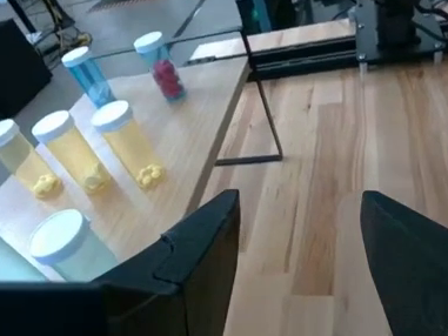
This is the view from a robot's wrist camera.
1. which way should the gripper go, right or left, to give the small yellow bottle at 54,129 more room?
right
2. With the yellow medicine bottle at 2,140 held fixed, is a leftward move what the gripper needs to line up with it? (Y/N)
Y.
